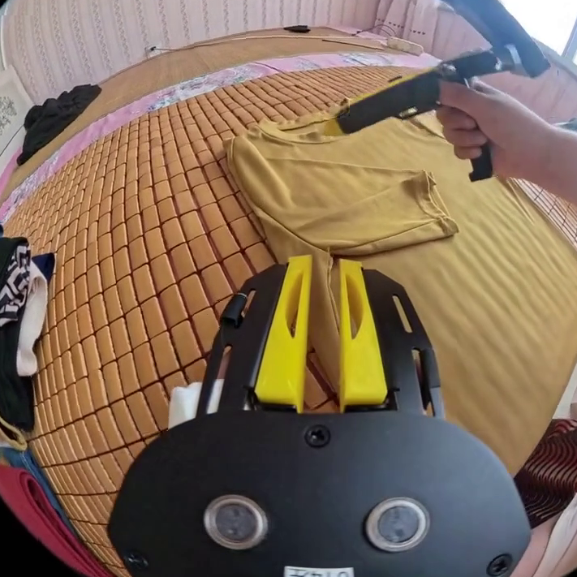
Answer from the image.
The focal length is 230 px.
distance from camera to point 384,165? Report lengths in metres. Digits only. 0.276
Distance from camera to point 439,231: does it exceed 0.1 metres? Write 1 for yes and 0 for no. 1
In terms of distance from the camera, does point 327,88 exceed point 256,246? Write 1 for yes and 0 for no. 1
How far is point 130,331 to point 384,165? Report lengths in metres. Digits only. 0.375
